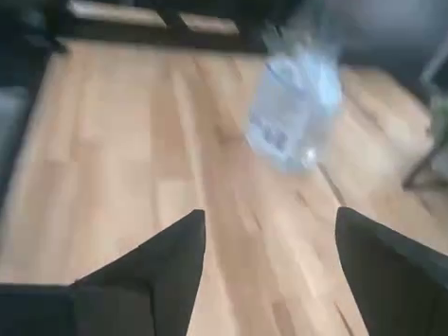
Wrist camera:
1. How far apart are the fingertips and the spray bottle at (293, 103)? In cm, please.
27.7
